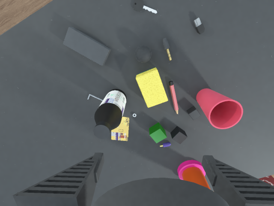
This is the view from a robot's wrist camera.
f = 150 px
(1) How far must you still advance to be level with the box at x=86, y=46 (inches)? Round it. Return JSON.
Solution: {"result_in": 11}
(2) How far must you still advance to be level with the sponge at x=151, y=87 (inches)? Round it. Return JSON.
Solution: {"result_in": 10}
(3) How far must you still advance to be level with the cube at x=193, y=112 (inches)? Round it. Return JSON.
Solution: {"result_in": 11}
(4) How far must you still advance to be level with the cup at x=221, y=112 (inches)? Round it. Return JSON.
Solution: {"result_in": 9}
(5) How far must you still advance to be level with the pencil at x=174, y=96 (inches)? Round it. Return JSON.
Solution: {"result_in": 11}
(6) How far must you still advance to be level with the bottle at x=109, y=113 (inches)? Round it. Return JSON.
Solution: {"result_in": 6}
